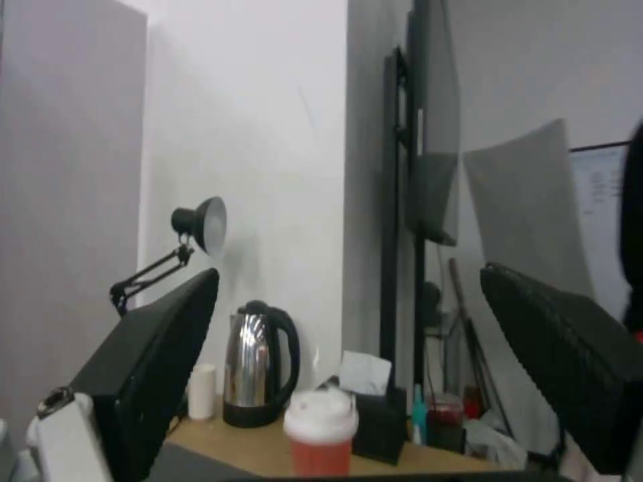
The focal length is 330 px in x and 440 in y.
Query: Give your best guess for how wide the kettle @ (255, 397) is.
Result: 0.196 m
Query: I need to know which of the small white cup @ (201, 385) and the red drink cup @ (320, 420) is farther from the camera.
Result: the small white cup
